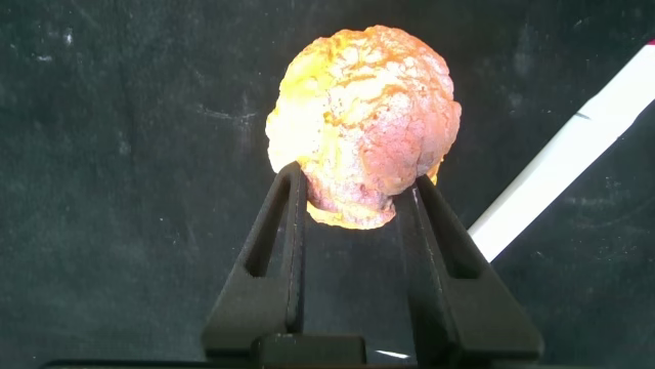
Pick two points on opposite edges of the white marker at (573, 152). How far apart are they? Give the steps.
Physical span ~ 1.8 cm
Edges: (556, 135), (587, 166)
Span in the image = sqrt((587 - 556)**2 + (166 - 135)**2) = 44 px
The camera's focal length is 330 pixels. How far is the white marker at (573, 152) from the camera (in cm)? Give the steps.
Depth = focal length * physical span / span in the image = 330 * 1.8 / 44 = 13.5 cm
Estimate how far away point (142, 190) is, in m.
0.175
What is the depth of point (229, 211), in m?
0.175
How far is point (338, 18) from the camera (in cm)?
13.2
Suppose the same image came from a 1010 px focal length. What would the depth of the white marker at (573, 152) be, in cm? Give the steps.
Depth = focal length * physical span / span in the image = 1010 * 1.8 / 44 = 41.3 cm
